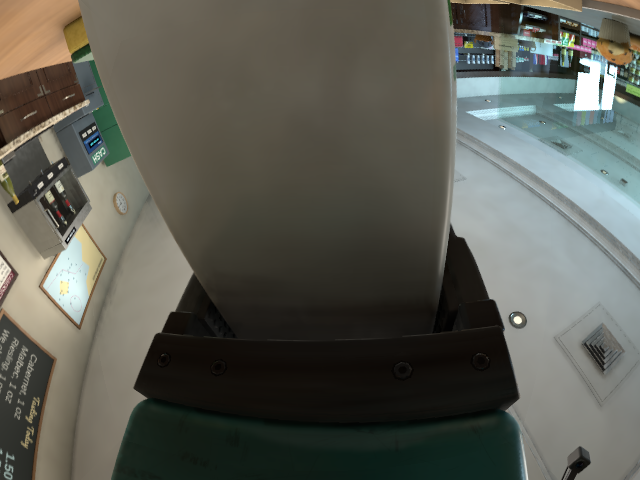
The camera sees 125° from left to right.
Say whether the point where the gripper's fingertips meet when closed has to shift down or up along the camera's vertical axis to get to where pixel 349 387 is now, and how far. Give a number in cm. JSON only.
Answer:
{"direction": "down", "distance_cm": 2.8}

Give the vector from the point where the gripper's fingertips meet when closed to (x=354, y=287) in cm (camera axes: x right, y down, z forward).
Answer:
(0.2, 0.9, -6.0)

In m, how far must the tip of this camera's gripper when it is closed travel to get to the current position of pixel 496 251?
2.648

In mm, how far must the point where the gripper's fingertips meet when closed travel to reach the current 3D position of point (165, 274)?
2838

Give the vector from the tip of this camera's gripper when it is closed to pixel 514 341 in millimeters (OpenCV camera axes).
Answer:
(1328, 694, 1500)

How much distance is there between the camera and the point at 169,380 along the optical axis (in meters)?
0.063

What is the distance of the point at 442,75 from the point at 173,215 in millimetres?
62

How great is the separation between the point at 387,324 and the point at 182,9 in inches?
3.50

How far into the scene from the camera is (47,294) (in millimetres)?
1574

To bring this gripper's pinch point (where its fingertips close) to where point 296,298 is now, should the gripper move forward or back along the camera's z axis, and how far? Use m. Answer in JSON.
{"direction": "back", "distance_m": 0.055}

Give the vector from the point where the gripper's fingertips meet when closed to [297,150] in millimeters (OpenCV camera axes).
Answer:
(-11, -18, -81)

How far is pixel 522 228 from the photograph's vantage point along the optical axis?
2416 mm

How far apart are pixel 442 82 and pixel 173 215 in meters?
0.061

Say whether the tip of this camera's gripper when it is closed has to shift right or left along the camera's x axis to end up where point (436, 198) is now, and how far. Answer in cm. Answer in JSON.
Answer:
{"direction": "right", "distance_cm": 1.6}

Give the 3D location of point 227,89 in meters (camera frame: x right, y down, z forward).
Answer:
(-0.015, -0.025, 0.043)

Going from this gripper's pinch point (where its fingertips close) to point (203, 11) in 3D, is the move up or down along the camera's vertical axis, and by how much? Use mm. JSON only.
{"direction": "up", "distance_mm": 39}

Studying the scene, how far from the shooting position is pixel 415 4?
0.032 m

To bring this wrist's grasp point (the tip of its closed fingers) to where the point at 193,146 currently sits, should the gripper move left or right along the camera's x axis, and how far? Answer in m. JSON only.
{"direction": "left", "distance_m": 0.031}

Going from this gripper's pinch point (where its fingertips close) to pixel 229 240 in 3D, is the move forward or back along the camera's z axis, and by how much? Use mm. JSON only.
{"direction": "back", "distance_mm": 66}

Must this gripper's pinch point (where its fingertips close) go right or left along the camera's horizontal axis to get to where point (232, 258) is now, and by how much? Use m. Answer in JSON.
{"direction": "left", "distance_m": 0.028}
